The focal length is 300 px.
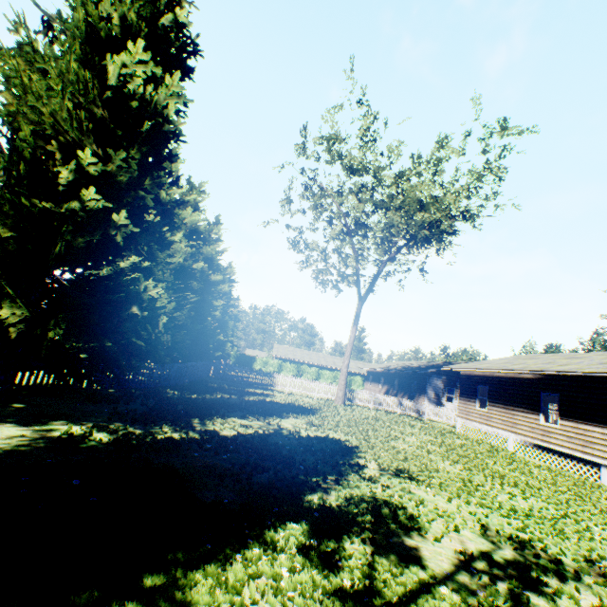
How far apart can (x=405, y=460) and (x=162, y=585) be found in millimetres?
8492

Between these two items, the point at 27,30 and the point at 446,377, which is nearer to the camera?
the point at 27,30

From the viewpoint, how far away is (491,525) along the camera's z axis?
19.5ft

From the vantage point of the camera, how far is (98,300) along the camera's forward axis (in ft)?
24.9

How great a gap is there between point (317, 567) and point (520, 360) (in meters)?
21.7

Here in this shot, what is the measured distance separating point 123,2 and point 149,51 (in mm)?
1057

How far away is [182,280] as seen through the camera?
1877 cm

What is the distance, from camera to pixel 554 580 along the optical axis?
174 inches

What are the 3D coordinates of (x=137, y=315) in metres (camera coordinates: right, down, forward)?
(-4.58, 0.33, 8.35)

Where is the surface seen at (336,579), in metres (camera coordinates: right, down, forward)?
(0.35, 2.99, 3.29)

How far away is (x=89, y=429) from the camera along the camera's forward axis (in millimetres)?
6582

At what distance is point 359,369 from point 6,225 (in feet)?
177

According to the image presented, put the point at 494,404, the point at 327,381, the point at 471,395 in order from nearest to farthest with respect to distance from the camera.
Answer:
the point at 494,404 → the point at 471,395 → the point at 327,381

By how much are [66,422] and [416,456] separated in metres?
10.4

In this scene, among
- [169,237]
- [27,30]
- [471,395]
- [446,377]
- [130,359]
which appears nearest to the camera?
[27,30]

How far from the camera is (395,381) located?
1606 inches

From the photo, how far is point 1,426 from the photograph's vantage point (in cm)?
574

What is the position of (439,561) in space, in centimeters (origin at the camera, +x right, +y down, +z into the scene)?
(193, 365, 430)

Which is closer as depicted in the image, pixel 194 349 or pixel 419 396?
pixel 194 349

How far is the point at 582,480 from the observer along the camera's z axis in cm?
1241

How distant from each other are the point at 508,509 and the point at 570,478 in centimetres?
838

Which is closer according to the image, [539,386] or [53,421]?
[53,421]

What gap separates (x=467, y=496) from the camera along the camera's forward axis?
286 inches
